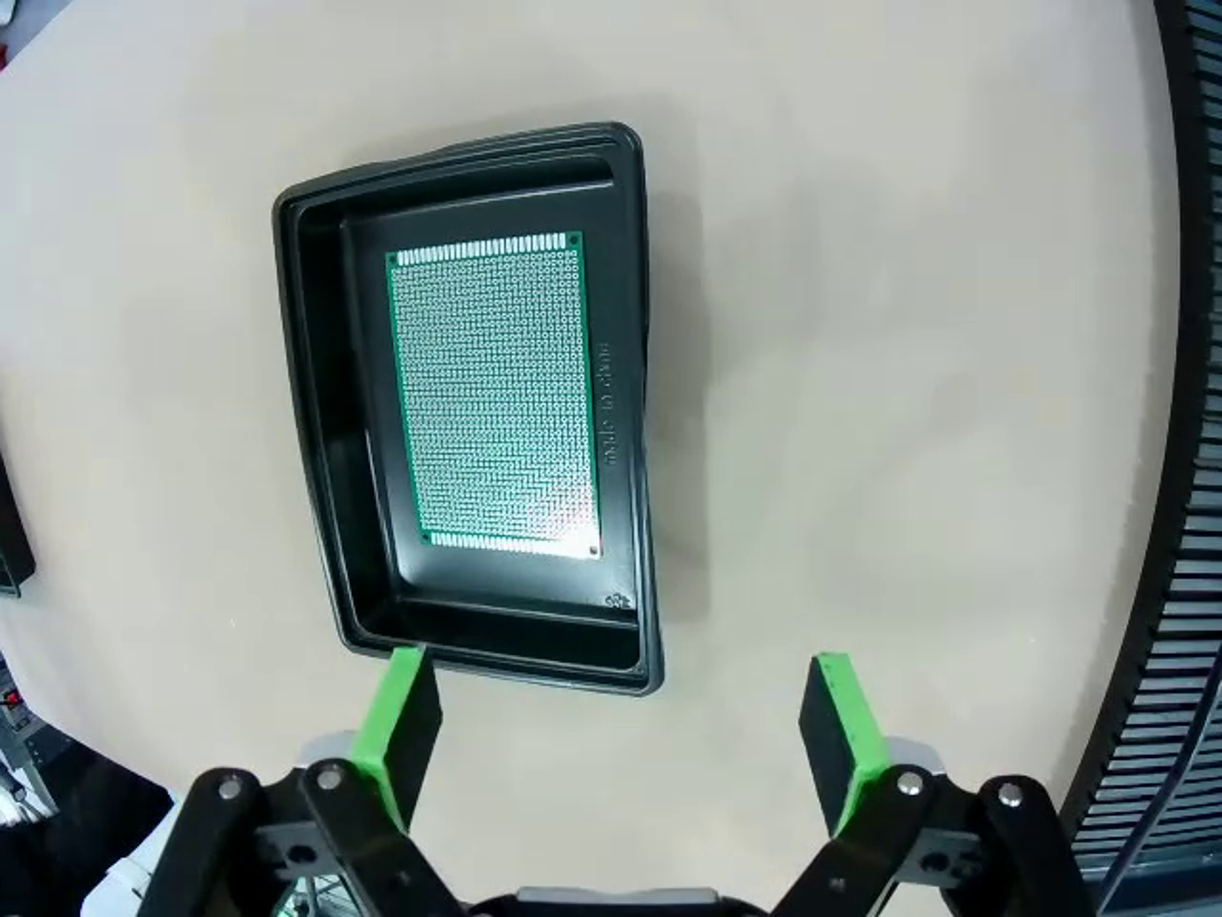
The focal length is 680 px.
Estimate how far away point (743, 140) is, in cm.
20.0
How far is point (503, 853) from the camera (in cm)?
33.5
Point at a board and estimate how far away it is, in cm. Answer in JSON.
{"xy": [499, 392], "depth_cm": 24.9}
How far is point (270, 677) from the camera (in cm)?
34.5
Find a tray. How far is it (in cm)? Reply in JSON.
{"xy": [316, 480], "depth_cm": 24.9}
